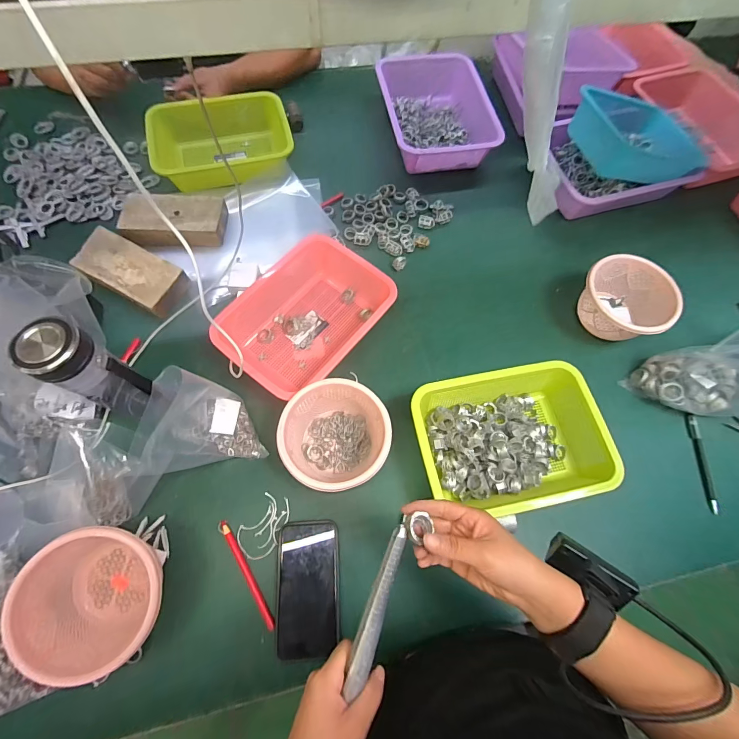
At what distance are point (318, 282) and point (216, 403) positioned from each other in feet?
0.920

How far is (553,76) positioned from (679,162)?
2.337 feet

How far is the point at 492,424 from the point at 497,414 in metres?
0.020

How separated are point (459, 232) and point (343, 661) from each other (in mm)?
705

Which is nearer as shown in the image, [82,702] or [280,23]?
[280,23]

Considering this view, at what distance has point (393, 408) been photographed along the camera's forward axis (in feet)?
1.944

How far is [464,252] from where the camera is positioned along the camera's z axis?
28.65 inches

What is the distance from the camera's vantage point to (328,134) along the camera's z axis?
0.853 metres

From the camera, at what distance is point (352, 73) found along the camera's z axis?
92.0 cm

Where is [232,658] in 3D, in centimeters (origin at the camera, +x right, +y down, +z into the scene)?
(-16.8, 35.3, 44.7)

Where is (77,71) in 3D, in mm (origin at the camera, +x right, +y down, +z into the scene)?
(-538, -548, 672)

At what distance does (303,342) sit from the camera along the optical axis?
0.626 meters

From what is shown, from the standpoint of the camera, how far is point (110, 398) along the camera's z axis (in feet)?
1.811

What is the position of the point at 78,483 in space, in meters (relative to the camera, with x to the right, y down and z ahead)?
(-0.376, 0.147, 0.472)

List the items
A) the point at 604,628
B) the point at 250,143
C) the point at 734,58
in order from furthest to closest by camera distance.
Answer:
the point at 734,58, the point at 250,143, the point at 604,628

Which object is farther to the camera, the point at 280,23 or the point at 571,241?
the point at 571,241

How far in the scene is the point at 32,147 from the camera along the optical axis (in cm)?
74.0

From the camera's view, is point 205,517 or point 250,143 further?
point 250,143

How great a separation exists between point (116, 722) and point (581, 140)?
113.5cm

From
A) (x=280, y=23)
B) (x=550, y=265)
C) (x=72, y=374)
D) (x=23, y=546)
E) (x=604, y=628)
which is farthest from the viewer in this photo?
(x=550, y=265)

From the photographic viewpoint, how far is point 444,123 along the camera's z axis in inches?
32.11

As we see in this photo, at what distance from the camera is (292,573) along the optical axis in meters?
0.480

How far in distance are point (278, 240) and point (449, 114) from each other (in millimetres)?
502
